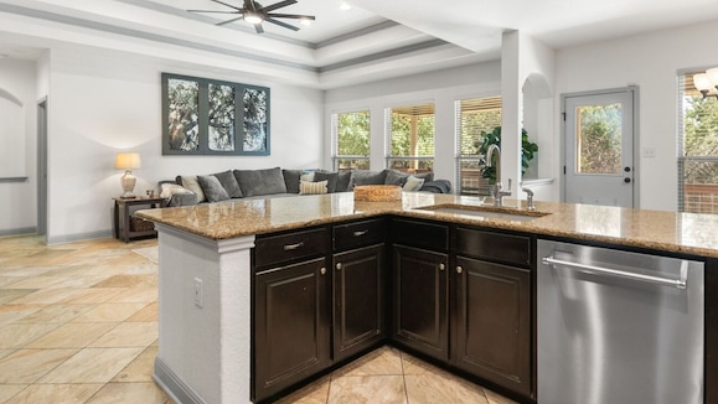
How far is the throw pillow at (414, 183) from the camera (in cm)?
579.3
